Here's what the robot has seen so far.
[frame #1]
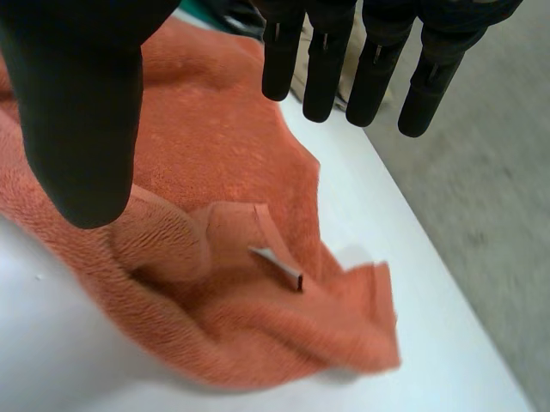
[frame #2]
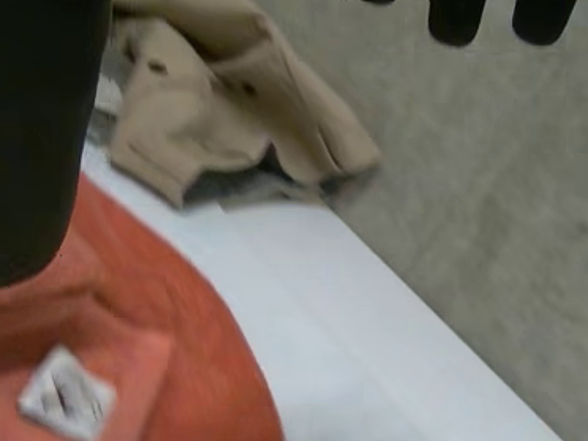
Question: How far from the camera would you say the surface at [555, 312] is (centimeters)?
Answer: 52.8 centimeters

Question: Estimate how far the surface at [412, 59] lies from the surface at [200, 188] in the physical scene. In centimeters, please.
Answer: 25.9 centimeters

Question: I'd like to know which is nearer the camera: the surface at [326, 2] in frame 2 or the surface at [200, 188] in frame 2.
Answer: the surface at [200, 188] in frame 2

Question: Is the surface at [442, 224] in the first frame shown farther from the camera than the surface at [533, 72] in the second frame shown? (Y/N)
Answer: Y

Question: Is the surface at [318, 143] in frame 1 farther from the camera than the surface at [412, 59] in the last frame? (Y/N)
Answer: N

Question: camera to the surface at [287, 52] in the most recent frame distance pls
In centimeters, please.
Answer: 60.2 centimeters

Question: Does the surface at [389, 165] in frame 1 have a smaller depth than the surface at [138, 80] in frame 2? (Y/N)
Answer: N

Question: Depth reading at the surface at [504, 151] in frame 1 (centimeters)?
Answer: 56.1 centimeters

